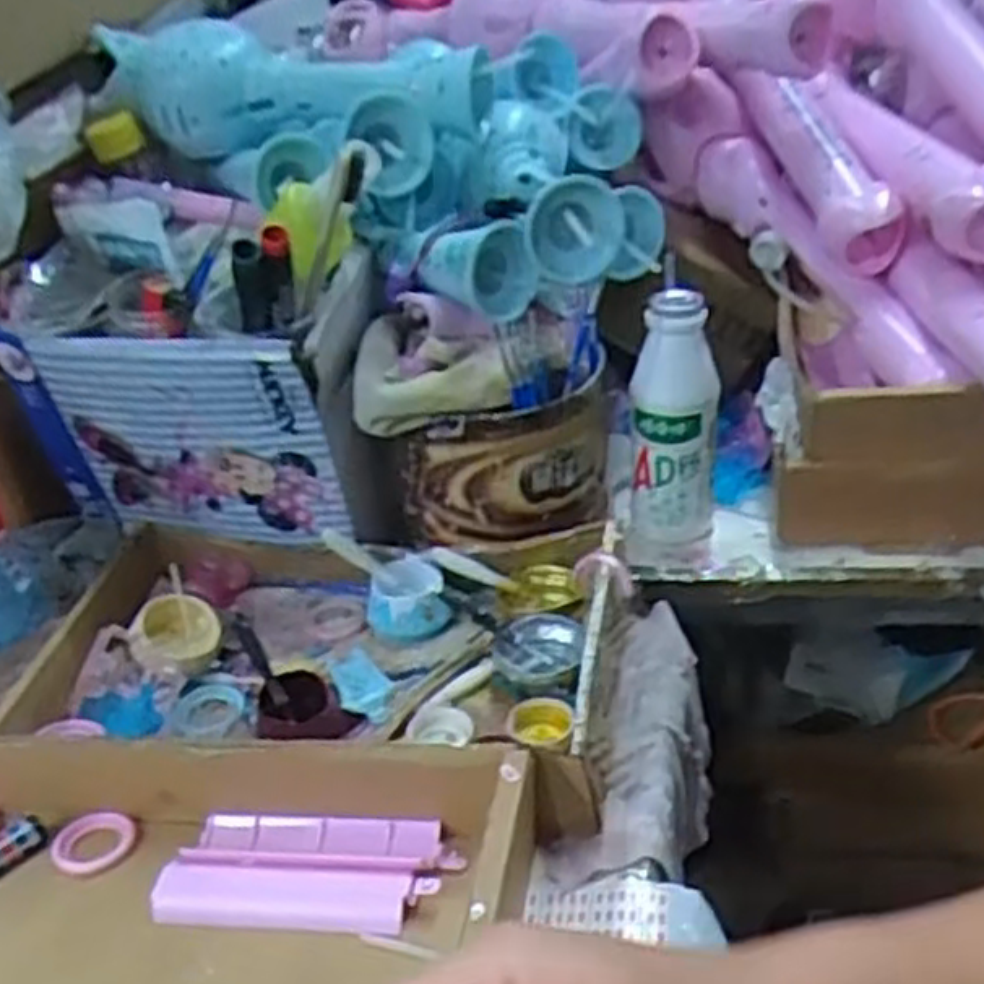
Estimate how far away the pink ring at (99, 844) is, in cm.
53.5
